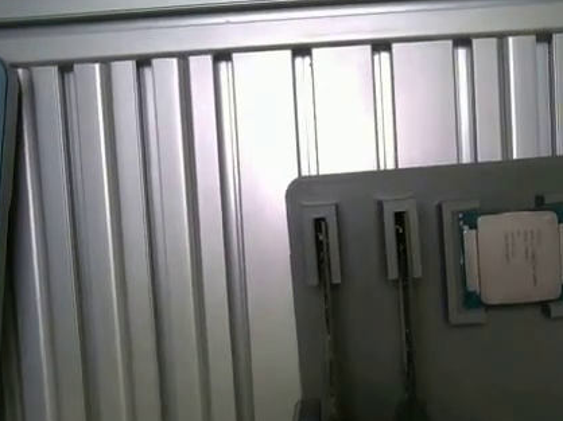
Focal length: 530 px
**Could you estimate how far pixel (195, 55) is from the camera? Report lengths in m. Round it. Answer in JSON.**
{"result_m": 0.27}

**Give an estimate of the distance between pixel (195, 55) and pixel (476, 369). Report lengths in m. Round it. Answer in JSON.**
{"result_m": 0.21}

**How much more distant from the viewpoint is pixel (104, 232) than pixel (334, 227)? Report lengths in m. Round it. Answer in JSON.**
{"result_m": 0.04}

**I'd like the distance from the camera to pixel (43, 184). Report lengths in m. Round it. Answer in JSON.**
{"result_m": 0.28}

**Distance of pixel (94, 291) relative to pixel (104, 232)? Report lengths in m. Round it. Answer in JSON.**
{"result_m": 0.03}

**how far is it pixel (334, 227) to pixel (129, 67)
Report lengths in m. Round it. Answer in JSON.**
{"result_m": 0.13}

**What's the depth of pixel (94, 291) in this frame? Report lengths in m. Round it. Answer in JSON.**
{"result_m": 0.28}

